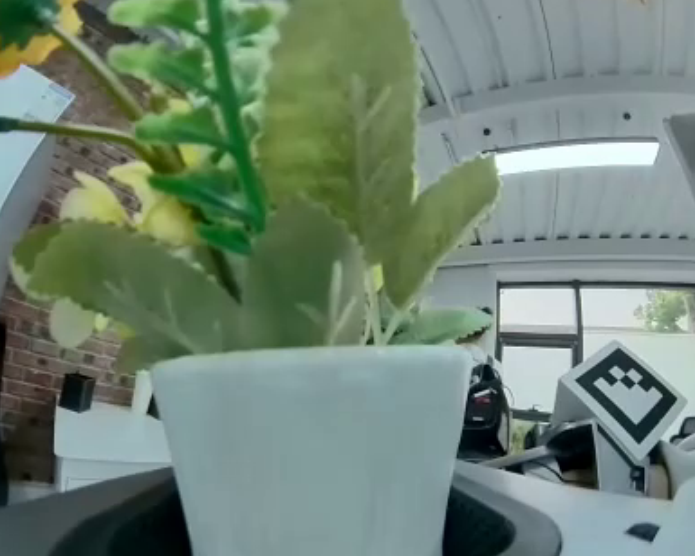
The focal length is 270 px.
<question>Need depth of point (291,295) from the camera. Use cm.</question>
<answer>That's 7.7 cm.</answer>
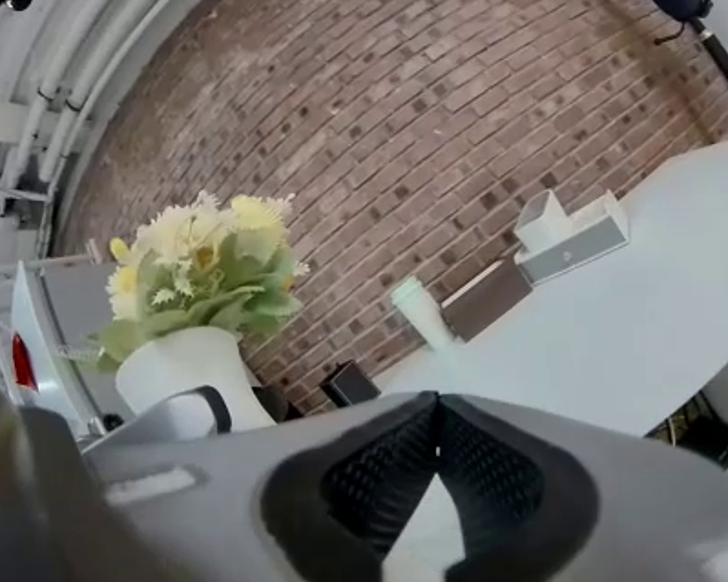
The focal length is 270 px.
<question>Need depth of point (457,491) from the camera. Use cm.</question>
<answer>That's 9.3 cm.</answer>
